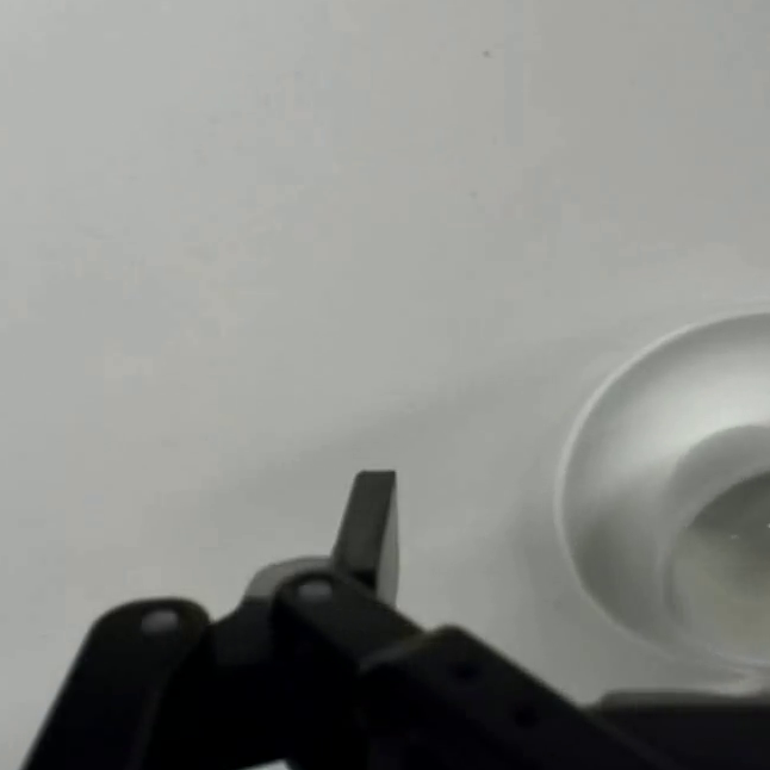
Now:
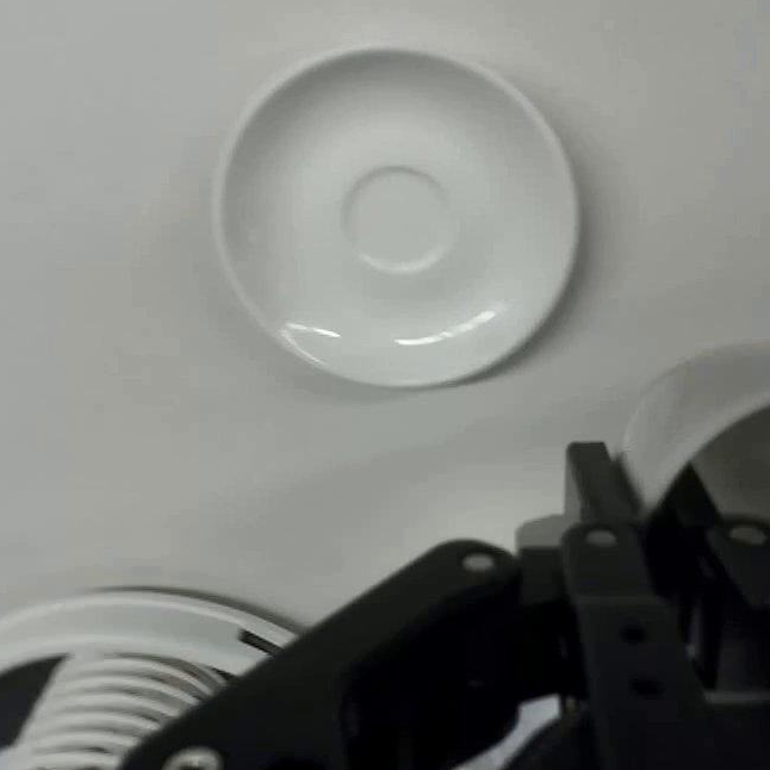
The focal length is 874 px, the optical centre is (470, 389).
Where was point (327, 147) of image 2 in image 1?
[675, 418]
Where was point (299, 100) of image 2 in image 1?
[645, 377]
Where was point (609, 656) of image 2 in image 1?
on the gripper
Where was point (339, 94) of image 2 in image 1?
[688, 363]
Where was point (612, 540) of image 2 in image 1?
on the gripper
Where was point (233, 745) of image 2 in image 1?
on the gripper
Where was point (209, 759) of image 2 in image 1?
on the gripper
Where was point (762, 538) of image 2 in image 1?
on the gripper
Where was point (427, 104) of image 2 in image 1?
out of view
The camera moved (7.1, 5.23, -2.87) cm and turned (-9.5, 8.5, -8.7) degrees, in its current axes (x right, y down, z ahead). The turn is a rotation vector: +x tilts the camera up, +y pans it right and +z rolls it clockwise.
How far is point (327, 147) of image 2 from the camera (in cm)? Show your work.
Same point in image 1: (675, 418)
Lens distortion: small
Without the rotation = (675, 418) rotated by (9.5, -8.5, 8.7) degrees = (547, 294)
Disparity in x = 547 - 327 = 220 px
Pixels from centre = 547 - 470 = 77 px
Depth = (focal length * move right - pixels from centre * move ahead) / disparity = (874 * 7.1 - 77 * (-2.87)) / 220 = (6205.4 - (-220.99)) / 220 = 6426.39 / 220 = 29.2 cm
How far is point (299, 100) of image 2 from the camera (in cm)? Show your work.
Same point in image 1: (645, 377)
Lens distortion: small
Without the rotation = (645, 377) rotated by (9.5, -8.5, 8.7) degrees = (526, 249)
Disparity in x = 526 - 299 = 227 px
Pixels from centre = 526 - 470 = 56 px
Depth = (focal length * move right - pixels from centre * move ahead) / disparity = (874 * 7.1 - 56 * (-2.87)) / 227 = (6205.4 - (-160.72)) / 227 = 6366.12 / 227 = 28.0 cm
